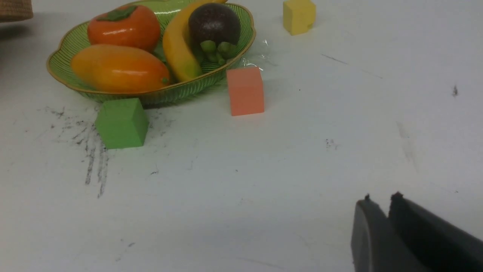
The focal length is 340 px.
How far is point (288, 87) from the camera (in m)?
0.39
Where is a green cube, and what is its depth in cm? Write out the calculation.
Pixel: (121, 123)
Endpoints: (95, 126), (149, 121)
Size in the image = √((149 − 95)² + (126 − 121)²) = 54 px
True size ≈ 5.4 cm
Depth = focal length × true size / size in the image = 340 × 5.4 / 54 = 34.0 cm
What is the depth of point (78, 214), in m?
0.28
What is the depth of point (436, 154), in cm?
29.6
